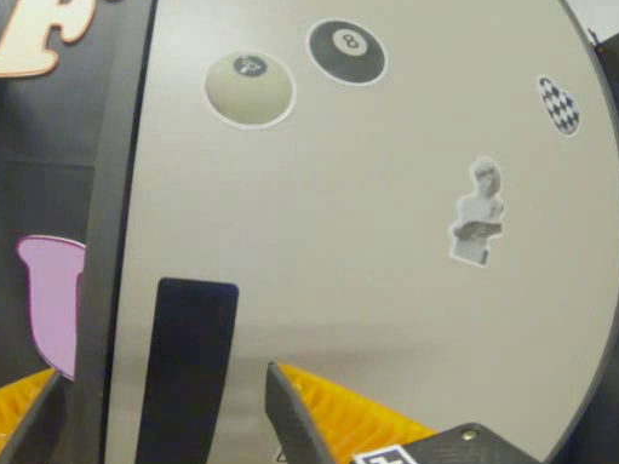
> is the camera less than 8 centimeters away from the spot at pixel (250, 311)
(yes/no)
no
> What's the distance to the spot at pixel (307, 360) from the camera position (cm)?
17.2
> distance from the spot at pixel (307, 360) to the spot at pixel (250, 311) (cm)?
3.7
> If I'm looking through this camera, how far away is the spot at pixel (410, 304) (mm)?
187
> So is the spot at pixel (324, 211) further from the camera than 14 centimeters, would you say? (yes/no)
yes
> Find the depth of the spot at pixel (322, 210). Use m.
0.179
